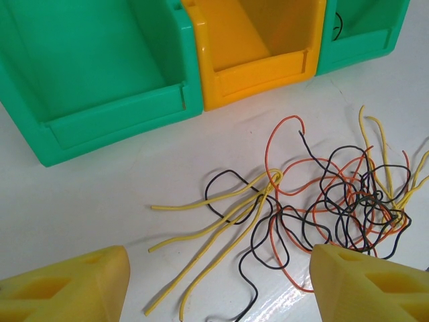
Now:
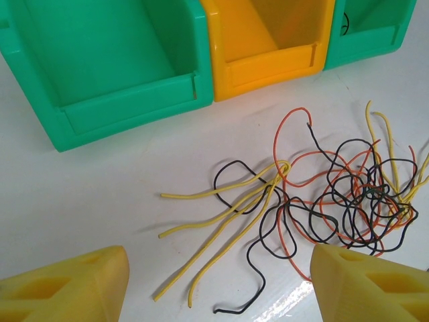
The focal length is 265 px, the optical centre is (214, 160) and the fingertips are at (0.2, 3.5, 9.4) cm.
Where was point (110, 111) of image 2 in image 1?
[97, 124]
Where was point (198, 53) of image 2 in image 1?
[186, 63]
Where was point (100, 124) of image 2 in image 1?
[86, 138]
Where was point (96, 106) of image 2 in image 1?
[82, 120]
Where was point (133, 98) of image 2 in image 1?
[120, 111]
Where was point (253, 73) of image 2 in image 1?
[243, 82]
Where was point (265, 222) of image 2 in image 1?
[257, 232]
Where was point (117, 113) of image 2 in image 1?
[104, 126]
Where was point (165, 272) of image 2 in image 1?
[157, 285]
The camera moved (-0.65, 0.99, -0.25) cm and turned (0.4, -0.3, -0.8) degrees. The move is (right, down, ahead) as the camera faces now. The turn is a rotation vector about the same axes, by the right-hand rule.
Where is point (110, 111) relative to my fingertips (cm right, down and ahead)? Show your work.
In image 1: (97, 124)
Lens distortion: small, but the parallax is too slight for a reliable depth
Estimated depth ≈ 17.9 cm
Right of the camera = (x - centre x) × depth / focal length = (110 - 214) × 17.9 / 265 = -7.0 cm
Down from the camera = (y - centre y) × depth / focal length = (111 - 160) × 17.9 / 265 = -3.3 cm
Offset = (right, down, depth) - fingertips = (-7.0, -3.3, 17.9) - (0.2, 3.5, 9.4) = (-7.2, -6.8, 8.5) cm
Between the fingers? no
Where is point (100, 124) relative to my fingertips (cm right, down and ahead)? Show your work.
In image 1: (86, 138)
Lens distortion: small
With the camera's turn undone = (86, 138) rotated by (-0.4, 0.3, 0.8) degrees = (88, 138)
Parallax in y = 138 - 124 = 14 px
Pixels from centre = 138 - 160 = -22 px
Depth = (focal length × move down - pixels from centre × move ahead) / parallax = (265 × 0.99 - (-22) × (-0.25)) / 14 = (262.35 - 5.5) / 14 = 256.85 / 14 = 18.3 cm
Right of the camera = (x - centre x) × depth / focal length = (100 - 214) × 18.3 / 265 = -7.9 cm
Down from the camera = (y - centre y) × depth / focal length = (124 - 160) × 18.3 / 265 = -2.5 cm
Offset = (right, down, depth) - fingertips = (-7.9, -2.5, 18.3) - (0.2, 3.5, 9.4) = (-8.1, -6.0, 8.9) cm
Between the fingers? no
